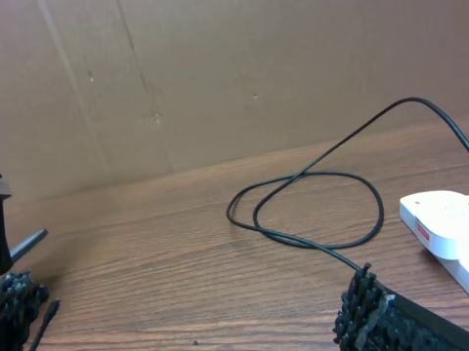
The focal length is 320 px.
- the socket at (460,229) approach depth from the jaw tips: 143mm.
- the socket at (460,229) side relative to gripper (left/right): Right.
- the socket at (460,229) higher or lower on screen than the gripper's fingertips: Higher.
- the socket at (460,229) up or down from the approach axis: Down.
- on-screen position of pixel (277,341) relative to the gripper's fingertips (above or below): Below.
